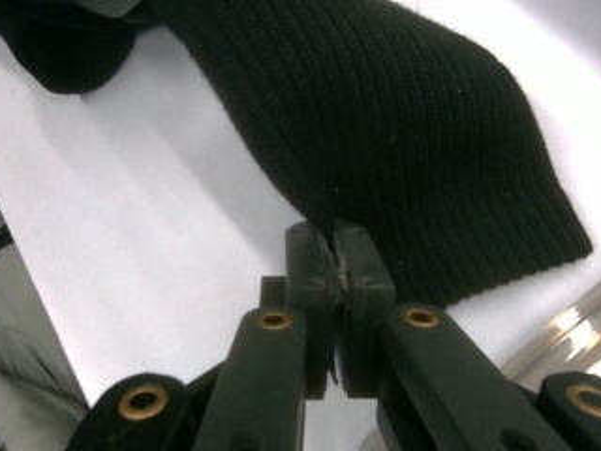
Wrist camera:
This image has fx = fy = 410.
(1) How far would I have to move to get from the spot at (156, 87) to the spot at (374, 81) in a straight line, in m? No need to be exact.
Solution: About 0.09 m
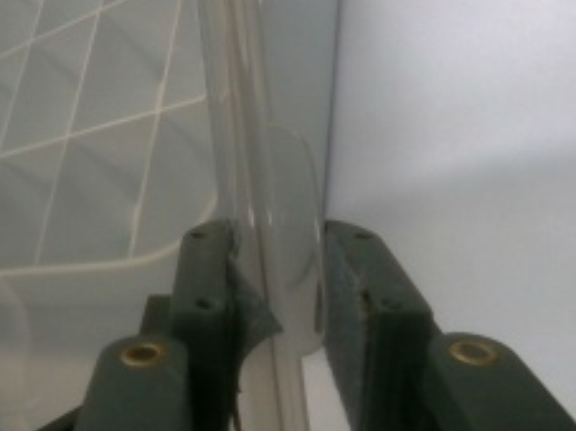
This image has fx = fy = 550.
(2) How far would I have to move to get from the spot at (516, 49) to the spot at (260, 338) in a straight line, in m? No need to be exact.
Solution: About 0.20 m
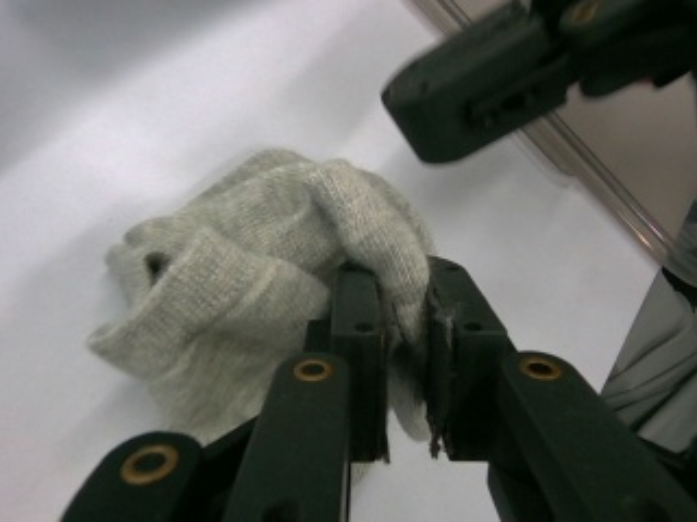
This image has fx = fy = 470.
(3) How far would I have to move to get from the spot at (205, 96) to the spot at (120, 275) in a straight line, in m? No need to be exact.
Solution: About 0.07 m
